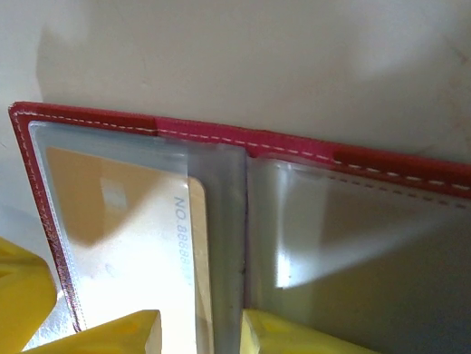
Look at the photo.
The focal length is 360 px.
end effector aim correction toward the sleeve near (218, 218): 3 mm to the right, 34 mm up
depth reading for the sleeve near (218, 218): 76 mm
